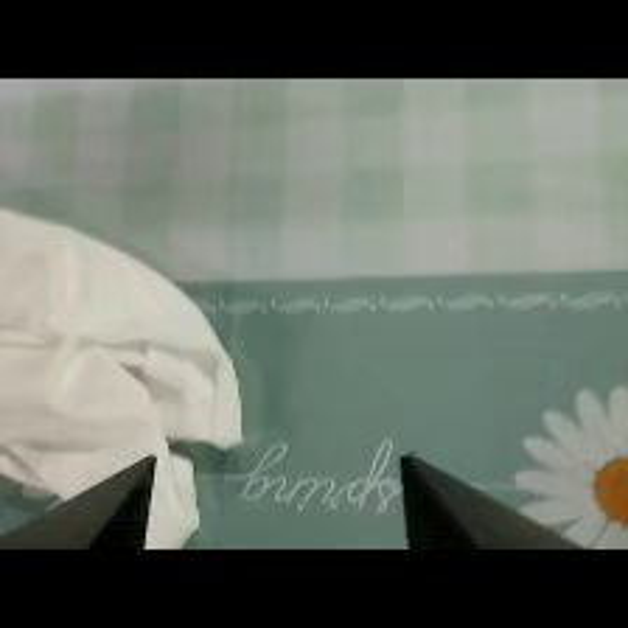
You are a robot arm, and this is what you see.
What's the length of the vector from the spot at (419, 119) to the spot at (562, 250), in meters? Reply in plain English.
As the crow flies, the spot at (419, 119) to the spot at (562, 250) is 0.125 meters.

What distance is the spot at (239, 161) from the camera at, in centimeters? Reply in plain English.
The spot at (239, 161) sits 43.9 centimeters from the camera.

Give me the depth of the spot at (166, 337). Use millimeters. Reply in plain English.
From the viewpoint of this photo, the spot at (166, 337) is 414 millimeters away.

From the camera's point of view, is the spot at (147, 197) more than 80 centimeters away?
No.

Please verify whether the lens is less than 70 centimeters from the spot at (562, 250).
Yes.

